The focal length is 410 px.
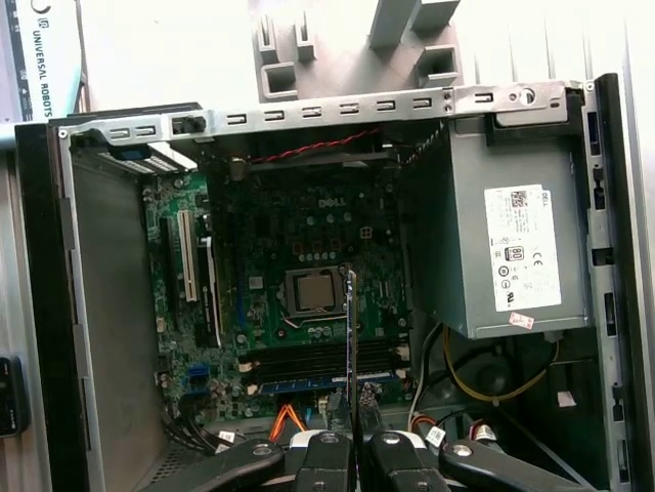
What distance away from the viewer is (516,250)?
0.838 feet

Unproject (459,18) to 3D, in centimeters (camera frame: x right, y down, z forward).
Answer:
(13.5, -23.6, 40.9)

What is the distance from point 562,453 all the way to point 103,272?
0.384m

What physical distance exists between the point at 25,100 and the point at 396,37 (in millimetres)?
352

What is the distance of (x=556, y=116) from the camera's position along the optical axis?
9.59 inches

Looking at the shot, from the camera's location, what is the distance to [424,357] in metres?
0.394

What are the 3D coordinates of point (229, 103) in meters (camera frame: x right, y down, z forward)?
(-0.096, -0.148, 0.405)

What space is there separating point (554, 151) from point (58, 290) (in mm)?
313

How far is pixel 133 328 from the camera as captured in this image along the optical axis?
351 mm

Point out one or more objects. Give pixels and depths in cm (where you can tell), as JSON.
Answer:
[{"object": "ram", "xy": [350, 347]}, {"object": "grey power supply", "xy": [501, 246], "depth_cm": 25.5}]

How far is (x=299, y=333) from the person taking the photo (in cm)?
39.3

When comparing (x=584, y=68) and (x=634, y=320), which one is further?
(x=584, y=68)

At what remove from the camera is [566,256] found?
0.256m

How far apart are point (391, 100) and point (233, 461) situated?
8.18 inches

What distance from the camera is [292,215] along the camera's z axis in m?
0.393

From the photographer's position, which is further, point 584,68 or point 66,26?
point 584,68

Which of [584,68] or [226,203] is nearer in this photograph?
[226,203]

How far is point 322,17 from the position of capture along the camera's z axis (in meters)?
0.401
